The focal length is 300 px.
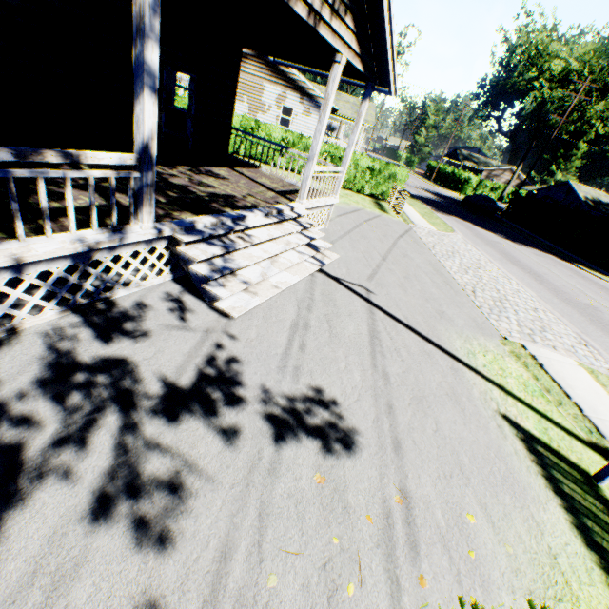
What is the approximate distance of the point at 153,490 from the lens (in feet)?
8.88

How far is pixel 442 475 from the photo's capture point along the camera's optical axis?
3.68 m

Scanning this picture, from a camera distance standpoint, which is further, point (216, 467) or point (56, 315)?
point (56, 315)

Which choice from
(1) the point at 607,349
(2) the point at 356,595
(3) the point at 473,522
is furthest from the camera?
(1) the point at 607,349

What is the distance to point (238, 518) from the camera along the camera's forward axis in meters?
2.71

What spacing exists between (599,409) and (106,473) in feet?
26.0

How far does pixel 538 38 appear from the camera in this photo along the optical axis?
42.6 meters

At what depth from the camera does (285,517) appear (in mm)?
2824

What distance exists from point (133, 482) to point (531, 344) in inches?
331

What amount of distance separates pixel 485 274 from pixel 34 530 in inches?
523

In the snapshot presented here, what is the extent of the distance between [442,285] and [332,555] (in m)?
8.31

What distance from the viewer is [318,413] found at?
12.9ft

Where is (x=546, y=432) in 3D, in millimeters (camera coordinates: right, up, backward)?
(3896, -2059, -4898)

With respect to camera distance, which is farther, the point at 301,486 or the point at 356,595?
the point at 301,486

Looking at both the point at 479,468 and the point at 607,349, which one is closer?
the point at 479,468

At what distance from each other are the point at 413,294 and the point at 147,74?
278 inches

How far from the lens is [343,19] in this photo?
6312mm

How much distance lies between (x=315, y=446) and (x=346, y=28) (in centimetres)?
820

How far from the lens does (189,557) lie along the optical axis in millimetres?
2396

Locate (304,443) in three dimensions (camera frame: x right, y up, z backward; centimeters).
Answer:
(1, -161, -352)

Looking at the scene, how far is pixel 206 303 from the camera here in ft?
17.3

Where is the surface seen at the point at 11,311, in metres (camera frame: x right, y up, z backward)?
(-3.45, -0.08, -3.59)

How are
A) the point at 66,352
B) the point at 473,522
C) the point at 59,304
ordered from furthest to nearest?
the point at 59,304 → the point at 66,352 → the point at 473,522
